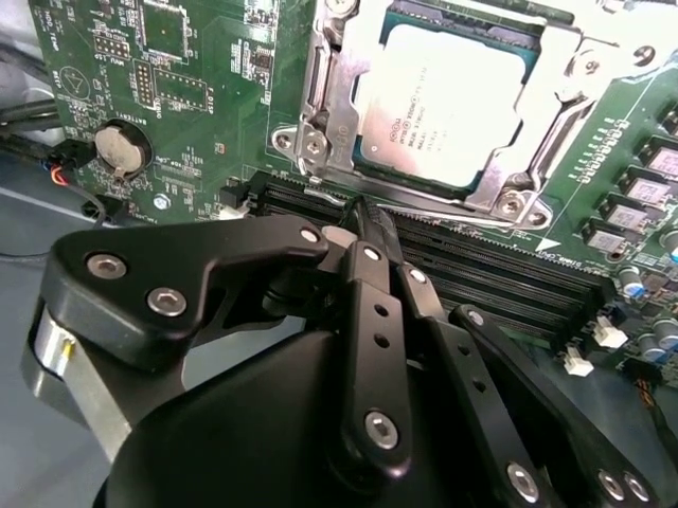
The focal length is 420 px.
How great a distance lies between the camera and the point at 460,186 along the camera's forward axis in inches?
5.55

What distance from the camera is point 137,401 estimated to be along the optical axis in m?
0.066

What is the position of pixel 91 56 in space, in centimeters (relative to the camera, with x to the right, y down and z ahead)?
(-9.0, -7.1, 15.2)

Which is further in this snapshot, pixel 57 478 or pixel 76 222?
pixel 76 222

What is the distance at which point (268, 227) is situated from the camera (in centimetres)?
10.9

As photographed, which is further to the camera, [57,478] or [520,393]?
[57,478]

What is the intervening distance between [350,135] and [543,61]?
0.196ft

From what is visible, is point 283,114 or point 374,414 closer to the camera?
point 374,414

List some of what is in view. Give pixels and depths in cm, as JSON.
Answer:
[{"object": "cpu", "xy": [450, 100], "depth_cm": 12.3}]

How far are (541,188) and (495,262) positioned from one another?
0.122ft

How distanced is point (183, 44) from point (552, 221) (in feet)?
0.467

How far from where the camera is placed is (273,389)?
7.3cm

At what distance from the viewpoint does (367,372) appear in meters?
0.075

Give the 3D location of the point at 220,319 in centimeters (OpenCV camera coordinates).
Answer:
(-2.8, 1.7, 10.2)

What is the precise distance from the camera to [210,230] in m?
0.096

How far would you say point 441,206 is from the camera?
6.05 inches

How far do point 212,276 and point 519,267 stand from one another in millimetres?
122

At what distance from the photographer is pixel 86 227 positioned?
0.637ft
